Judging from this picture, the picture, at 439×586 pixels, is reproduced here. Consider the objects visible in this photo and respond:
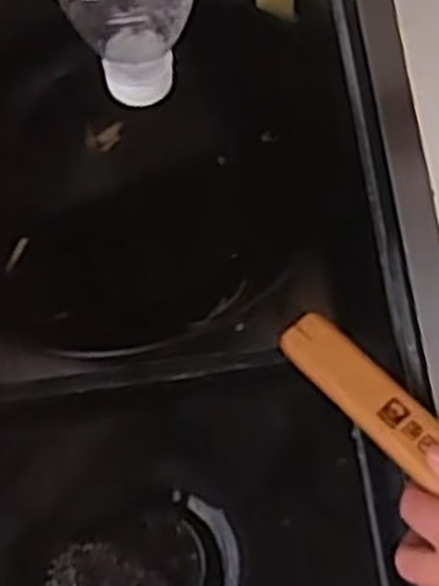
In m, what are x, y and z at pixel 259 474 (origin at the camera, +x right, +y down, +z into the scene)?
(0.028, 0.120, 0.675)

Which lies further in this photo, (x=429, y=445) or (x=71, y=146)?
(x=71, y=146)

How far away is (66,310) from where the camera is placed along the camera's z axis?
28.36 inches

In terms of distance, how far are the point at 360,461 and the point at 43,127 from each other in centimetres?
37.1

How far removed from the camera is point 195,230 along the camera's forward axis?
0.750 metres

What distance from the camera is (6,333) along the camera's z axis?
0.703 meters

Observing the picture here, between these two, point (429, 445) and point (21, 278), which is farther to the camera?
point (21, 278)

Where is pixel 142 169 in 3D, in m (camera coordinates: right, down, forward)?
(-0.063, -0.102, 0.797)

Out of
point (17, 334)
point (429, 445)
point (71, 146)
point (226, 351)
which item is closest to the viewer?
point (429, 445)

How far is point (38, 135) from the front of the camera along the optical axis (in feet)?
2.631

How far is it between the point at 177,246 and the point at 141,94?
28.4 cm

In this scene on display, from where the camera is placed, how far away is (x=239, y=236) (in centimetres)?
73.7

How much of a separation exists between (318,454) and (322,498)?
29mm

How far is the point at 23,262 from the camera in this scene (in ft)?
2.462

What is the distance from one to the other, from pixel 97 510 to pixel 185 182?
0.846 feet

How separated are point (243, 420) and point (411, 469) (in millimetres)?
168

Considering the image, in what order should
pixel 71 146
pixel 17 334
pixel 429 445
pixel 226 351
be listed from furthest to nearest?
pixel 71 146 → pixel 17 334 → pixel 226 351 → pixel 429 445

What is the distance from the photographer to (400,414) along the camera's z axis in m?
0.545

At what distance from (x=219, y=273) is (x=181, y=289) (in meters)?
0.030

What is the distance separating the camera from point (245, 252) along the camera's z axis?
0.727 meters

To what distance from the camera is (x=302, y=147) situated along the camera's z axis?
0.763 m

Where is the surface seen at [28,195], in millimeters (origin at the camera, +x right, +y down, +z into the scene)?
(-153, -79, 780)
